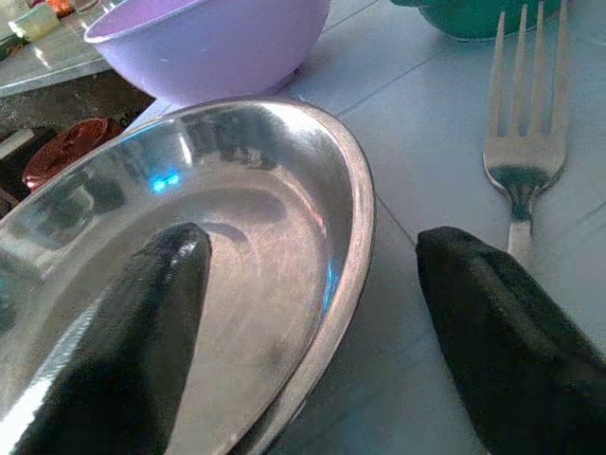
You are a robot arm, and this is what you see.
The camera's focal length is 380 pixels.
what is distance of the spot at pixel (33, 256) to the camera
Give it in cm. 17.4 cm
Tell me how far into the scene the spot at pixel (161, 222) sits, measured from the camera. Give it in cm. 18.0 cm
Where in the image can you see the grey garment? not in the image
